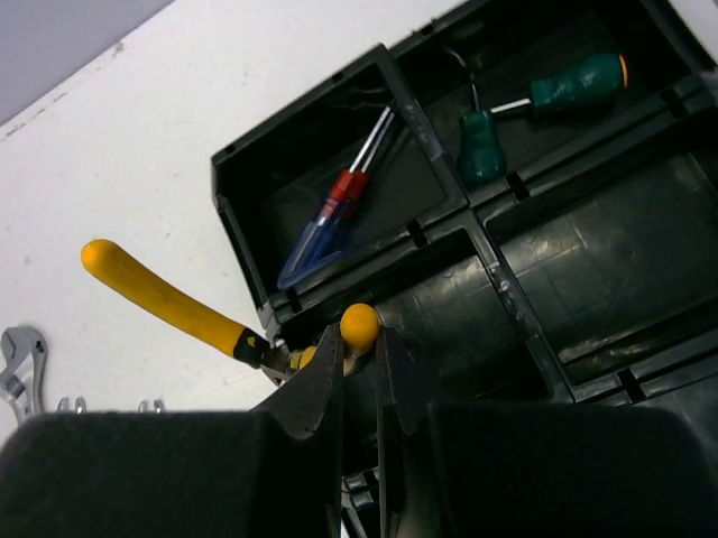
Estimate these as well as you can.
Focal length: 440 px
(1) Estimate the distance that separates the tray near 241,241 and the surface at 141,135. No need to be exact. Reply in plain English.
Solution: Around 19 cm, point to point.
(2) what depth is the tray near 241,241 at
No need to be exact. Reply in plain English.
Solution: Depth: 34 cm.
(3) What is the depth value of the surface at 141,135? No need to be exact. Reply in plain English.
Solution: Looks like 43 cm.
(4) Compute the depth of the surface at 519,148 in camera coordinates. No need to be exact. Reply in plain English.
Solution: That's 32 cm.
